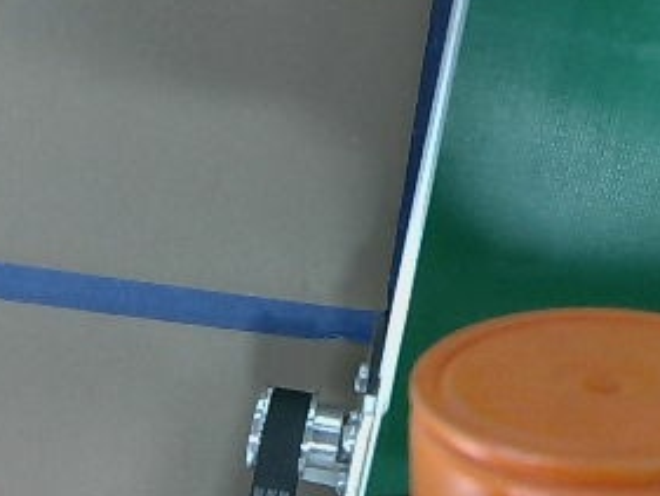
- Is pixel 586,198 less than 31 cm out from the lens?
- yes
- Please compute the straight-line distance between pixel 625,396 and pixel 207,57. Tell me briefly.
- My estimate is 19.9 cm.
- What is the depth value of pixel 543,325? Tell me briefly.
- Around 14.2 cm.
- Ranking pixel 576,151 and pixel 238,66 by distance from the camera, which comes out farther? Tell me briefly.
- Pixel 238,66 is more distant.
